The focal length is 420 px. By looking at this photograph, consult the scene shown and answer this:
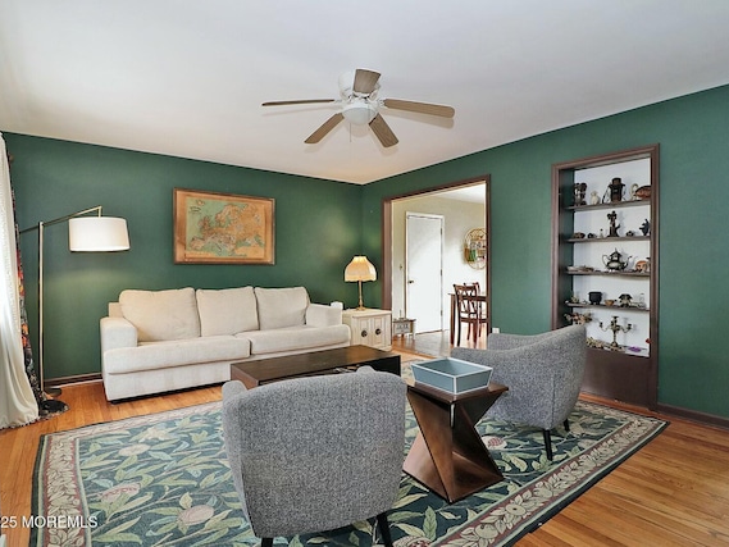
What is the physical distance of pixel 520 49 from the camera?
247 cm

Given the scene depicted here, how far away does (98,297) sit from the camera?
4496 millimetres

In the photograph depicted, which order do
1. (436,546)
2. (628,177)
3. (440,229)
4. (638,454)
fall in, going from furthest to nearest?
(440,229) > (628,177) > (638,454) > (436,546)

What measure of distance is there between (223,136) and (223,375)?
2316mm

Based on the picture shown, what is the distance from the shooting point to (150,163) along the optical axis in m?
4.76

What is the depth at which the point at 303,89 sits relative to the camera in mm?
3058

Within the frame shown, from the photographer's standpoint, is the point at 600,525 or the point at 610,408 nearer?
the point at 600,525

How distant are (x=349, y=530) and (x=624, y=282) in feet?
10.5

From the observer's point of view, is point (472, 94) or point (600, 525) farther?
point (472, 94)

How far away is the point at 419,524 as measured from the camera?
1.89m

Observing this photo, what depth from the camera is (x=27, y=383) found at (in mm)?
3325

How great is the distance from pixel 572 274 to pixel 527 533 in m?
2.81

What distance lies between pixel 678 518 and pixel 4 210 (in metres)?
4.60

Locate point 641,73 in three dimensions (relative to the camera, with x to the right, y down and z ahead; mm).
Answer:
(1862, -1343, 2790)

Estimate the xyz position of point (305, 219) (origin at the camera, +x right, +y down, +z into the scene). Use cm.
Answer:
(-80, -74, 590)

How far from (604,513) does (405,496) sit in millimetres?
939

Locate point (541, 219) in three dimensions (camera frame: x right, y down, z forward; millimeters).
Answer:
(1730, -526, 4089)

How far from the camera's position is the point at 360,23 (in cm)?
223

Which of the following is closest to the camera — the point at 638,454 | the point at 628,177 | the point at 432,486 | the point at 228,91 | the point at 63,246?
the point at 432,486

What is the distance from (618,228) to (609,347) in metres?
1.07

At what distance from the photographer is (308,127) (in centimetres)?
387

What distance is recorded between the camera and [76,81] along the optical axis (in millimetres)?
2957
